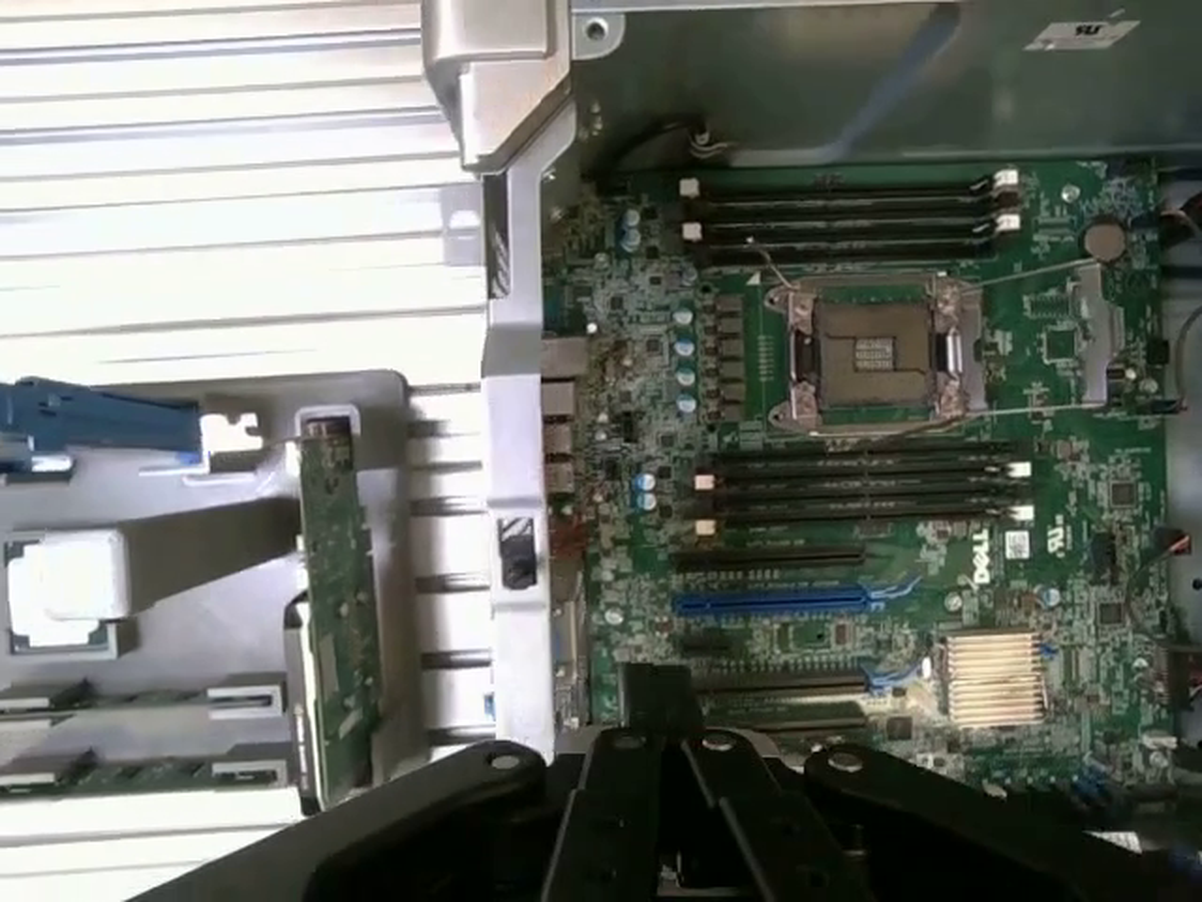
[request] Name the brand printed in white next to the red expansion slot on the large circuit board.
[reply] The brightly coloured expansion slot is blue, not red, and the brand printed on the board is Dell.
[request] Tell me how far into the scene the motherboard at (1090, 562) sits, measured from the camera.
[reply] 35.6 cm.
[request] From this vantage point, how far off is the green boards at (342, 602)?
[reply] 32.2 cm.
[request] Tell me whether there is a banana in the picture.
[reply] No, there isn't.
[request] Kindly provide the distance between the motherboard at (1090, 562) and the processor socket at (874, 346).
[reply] 14.9 cm.
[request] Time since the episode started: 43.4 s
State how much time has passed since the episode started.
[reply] 43.4 s
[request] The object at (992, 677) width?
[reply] 4.5 cm.
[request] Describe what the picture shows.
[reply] A black gripper reaches over an open computer case with a green motherboard on the right, while a grey tray on the left holds loose computer parts, including a green circuit board standing on edge.
